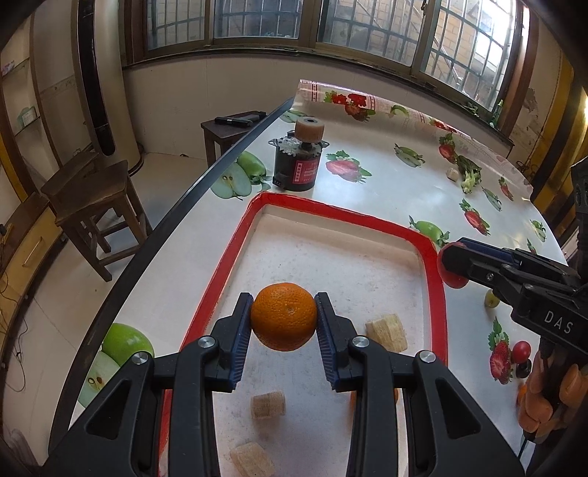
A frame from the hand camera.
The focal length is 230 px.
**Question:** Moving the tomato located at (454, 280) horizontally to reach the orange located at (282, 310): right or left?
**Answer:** left

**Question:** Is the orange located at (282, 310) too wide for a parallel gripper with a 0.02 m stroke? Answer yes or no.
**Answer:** yes

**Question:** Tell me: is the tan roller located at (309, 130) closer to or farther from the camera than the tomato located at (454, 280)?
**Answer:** farther

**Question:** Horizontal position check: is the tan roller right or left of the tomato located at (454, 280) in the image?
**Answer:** left

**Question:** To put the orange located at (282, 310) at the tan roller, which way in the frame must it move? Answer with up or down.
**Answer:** up

